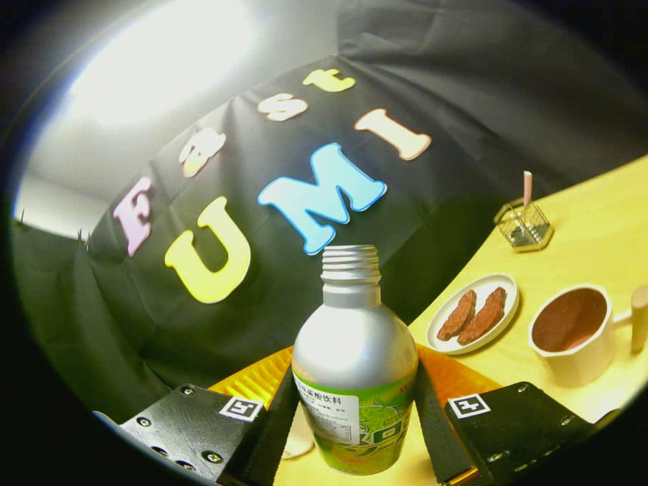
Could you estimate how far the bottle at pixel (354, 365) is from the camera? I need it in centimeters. 8.2 cm
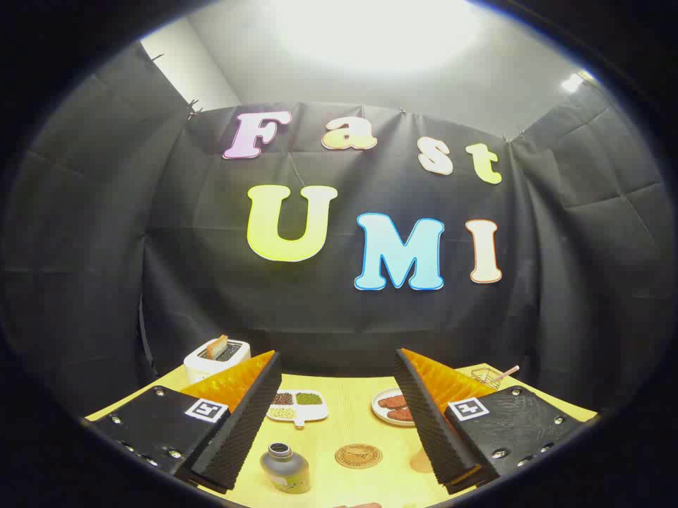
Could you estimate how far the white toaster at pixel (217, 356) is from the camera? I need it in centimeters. 47.2 cm
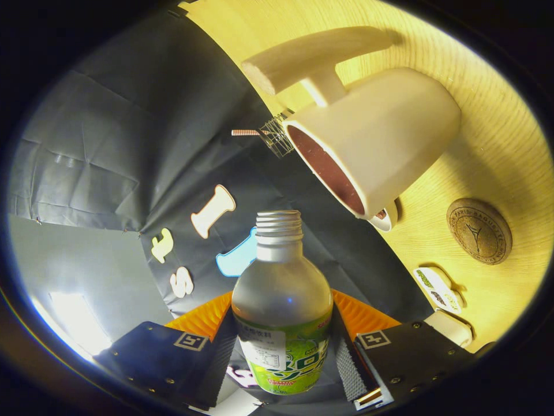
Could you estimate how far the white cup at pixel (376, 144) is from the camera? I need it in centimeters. 5.5 cm
